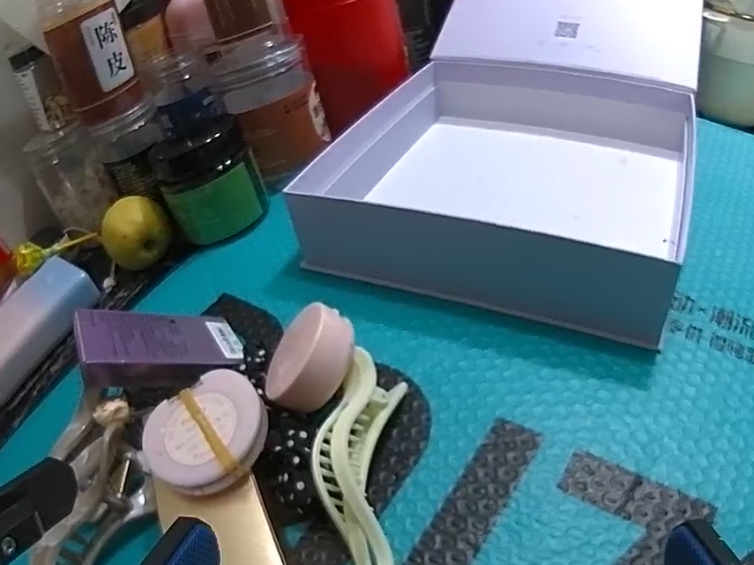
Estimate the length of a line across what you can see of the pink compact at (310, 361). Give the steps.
Real size ≈ 4.8 cm
Edges: (287, 408), (336, 310)
Apparent size = √((336 - 287)² + (408 - 310)²) = 110 px
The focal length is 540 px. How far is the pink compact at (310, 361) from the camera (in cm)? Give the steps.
Depth = focal length × real size / apparent size = 540 × 4.8 / 110 = 23.6 cm
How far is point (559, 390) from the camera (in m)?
0.259
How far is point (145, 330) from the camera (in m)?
0.250
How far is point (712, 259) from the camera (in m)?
0.313
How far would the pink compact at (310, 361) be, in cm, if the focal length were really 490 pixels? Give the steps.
Depth = focal length × real size / apparent size = 490 × 4.8 / 110 = 21.4 cm
